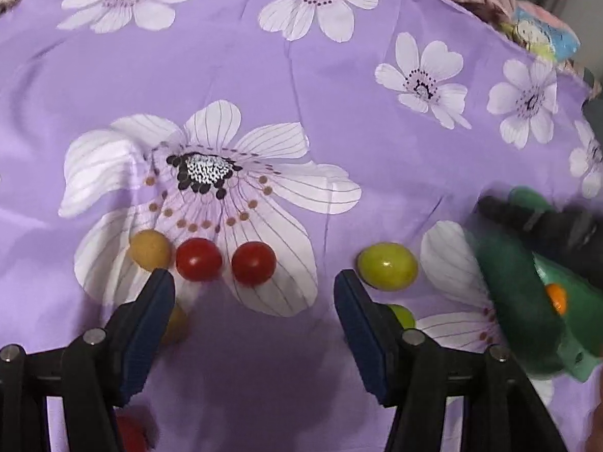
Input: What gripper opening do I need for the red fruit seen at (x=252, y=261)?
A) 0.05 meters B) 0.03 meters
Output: B) 0.03 meters
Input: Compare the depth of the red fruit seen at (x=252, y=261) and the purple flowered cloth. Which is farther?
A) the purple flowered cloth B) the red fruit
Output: A) the purple flowered cloth
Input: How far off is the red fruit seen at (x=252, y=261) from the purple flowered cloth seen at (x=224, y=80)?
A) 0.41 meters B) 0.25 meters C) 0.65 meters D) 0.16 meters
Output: B) 0.25 meters
